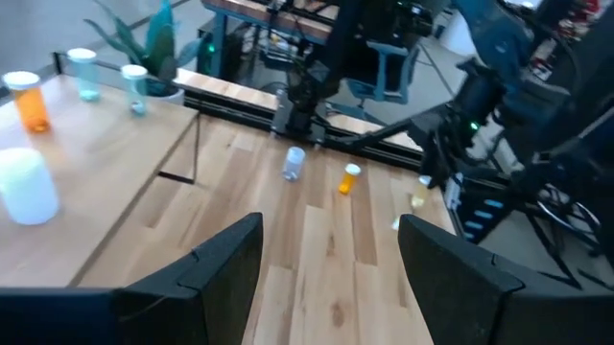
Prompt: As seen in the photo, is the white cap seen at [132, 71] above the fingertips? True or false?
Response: True.

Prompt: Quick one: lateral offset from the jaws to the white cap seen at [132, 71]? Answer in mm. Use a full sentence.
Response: The lateral shift required before the jaws line up with the white cap seen at [132, 71] is 230mm left.

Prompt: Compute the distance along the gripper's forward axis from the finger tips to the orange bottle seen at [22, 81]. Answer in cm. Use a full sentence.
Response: The along-axis distance from the fingertips to the orange bottle seen at [22, 81] works out to 23.0cm.

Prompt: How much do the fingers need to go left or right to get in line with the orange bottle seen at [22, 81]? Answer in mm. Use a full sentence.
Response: The left-right offset of the orange bottle seen at [22, 81] with respect to the end effector is 303mm left.

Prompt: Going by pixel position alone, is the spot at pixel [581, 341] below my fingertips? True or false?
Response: True.

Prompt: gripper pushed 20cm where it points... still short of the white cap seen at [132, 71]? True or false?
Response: True.

